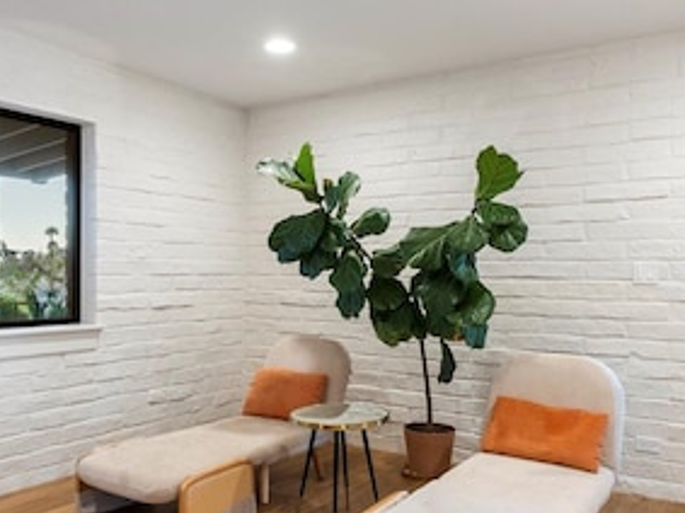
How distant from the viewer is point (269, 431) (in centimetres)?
346

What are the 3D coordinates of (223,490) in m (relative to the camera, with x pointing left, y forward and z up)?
(0.55, 2.95, -1.08)

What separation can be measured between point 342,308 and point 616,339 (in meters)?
1.51

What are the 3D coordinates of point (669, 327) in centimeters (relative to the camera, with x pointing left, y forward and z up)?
(-170, 358, -38)

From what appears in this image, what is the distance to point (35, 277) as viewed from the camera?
12.4ft

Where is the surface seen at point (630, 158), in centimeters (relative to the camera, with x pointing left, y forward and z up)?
(-155, 373, 52)

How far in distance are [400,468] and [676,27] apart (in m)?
2.89

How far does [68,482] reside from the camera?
143 inches

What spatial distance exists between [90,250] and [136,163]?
650mm

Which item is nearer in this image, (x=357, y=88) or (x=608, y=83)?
(x=608, y=83)

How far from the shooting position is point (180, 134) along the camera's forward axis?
452 cm

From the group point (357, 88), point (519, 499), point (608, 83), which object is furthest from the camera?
point (357, 88)

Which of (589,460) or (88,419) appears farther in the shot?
(88,419)

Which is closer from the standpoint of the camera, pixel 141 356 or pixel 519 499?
pixel 519 499

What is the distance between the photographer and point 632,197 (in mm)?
3710

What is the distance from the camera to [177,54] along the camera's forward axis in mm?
3855

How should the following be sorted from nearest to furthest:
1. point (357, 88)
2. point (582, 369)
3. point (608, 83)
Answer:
point (582, 369) → point (608, 83) → point (357, 88)

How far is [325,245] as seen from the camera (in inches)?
146

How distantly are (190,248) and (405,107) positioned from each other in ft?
5.72

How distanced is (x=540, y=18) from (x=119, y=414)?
130 inches

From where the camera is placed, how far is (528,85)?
13.2ft

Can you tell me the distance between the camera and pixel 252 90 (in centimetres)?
462

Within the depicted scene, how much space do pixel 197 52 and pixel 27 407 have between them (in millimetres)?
2228
